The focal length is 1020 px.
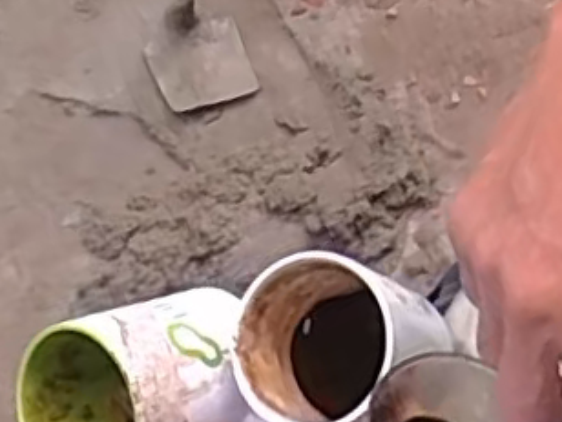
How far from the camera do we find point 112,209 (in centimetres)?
178.1

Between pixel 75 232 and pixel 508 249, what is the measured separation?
1.486m

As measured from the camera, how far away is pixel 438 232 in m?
1.742

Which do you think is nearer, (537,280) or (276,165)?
(537,280)

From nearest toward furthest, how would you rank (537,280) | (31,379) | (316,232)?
(537,280)
(31,379)
(316,232)

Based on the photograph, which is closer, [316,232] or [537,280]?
[537,280]

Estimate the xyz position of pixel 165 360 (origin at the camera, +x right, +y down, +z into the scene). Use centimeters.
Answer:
(-5.2, 6.6, 46.8)

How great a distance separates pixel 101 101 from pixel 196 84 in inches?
6.78

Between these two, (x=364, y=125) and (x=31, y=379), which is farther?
(x=364, y=125)

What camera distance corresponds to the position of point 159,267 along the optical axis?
66.29 inches

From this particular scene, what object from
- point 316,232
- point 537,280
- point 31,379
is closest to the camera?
point 537,280

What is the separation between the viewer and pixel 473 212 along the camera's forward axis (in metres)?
0.360

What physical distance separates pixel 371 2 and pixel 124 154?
53.7 centimetres

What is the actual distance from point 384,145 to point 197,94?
347mm

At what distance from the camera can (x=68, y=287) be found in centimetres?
172.3

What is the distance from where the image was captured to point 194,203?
1.702m

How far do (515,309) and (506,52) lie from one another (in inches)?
61.69

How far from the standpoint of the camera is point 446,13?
1872 millimetres

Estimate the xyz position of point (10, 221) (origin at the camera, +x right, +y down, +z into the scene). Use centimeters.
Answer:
(-46.5, 1.7, 178.8)

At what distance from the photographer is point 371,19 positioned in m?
1.883

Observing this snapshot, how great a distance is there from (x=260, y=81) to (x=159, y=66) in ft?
0.601

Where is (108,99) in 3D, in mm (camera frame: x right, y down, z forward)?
(-309, -200, 1838)

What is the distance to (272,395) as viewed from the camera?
495 mm
